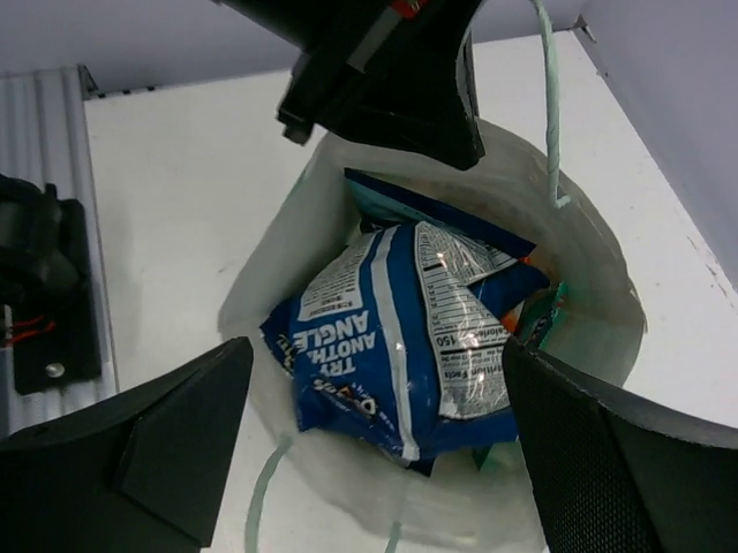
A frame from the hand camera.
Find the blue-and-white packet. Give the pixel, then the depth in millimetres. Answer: (381,311), 260mm
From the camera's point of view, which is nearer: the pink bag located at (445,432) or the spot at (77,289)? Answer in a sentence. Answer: I'd need a view that shows the pink bag, and this one doesn't.
